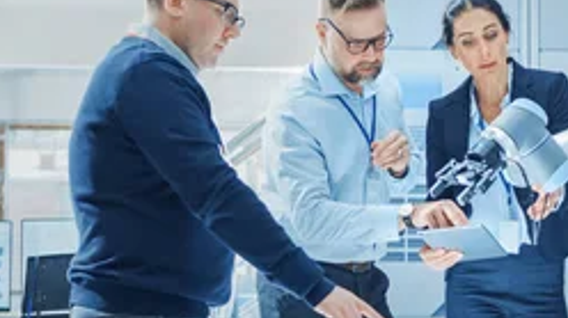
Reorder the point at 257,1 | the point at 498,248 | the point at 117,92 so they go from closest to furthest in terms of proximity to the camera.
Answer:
the point at 117,92 < the point at 498,248 < the point at 257,1

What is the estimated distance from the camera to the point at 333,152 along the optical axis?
9.46ft

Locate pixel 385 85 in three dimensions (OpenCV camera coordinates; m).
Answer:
(0.24, -0.17, 3.08)

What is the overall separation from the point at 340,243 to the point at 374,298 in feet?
0.61

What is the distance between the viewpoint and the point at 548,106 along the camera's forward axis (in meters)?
2.89

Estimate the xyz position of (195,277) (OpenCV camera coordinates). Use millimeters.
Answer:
(-148, 201, 2195)

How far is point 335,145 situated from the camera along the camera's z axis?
2886 mm

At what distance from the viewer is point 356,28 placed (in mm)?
2843

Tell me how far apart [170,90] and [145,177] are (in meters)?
0.15

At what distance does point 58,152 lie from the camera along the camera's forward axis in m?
11.2

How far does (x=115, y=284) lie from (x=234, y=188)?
0.25 metres

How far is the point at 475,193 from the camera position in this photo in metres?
2.44

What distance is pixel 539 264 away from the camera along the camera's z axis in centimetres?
279

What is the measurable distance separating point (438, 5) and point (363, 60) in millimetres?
1683

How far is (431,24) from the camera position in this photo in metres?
4.46

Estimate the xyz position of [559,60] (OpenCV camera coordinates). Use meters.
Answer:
(0.98, -0.35, 4.53)

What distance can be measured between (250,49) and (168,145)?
22.4 ft

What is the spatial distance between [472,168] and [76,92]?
29.6ft

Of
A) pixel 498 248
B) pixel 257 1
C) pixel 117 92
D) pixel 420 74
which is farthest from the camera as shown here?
pixel 257 1

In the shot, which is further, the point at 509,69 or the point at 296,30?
the point at 296,30

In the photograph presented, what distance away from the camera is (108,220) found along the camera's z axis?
2168mm

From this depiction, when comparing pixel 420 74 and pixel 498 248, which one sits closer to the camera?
pixel 498 248

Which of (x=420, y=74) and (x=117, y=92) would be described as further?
(x=420, y=74)
